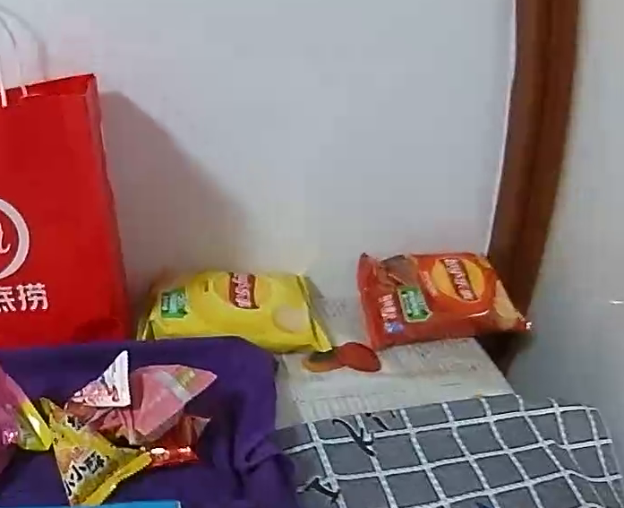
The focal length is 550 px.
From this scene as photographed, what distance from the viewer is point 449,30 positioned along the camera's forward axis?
0.565 m

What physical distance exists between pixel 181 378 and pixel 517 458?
29.6 centimetres

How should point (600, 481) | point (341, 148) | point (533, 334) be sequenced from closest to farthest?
point (600, 481) → point (341, 148) → point (533, 334)

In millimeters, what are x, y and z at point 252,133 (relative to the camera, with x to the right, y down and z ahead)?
(-56, -125, 562)

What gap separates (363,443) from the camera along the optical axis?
43.4 cm

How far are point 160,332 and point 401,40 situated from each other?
1.294 feet

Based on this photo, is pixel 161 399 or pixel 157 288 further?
pixel 157 288

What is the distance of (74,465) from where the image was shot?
343 millimetres

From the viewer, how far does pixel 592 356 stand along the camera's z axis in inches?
22.16

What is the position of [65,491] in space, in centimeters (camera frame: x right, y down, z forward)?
(-17.9, 17.4, 35.2)

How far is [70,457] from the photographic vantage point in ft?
1.131

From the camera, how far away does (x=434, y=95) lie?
594mm

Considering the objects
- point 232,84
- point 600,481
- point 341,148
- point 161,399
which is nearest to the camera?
point 161,399

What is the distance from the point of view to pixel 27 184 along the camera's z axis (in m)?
0.410

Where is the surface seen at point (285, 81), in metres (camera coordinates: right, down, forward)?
(-0.020, -0.175, 0.546)

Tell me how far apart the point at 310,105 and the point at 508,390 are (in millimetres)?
350

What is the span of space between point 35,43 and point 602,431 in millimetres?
666

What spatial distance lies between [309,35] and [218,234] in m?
0.237

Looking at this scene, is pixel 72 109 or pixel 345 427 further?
pixel 345 427

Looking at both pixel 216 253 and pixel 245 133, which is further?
pixel 216 253

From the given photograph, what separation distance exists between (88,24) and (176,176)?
7.16 inches

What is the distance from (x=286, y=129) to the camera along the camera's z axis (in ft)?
1.869

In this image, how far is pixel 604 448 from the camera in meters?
0.475
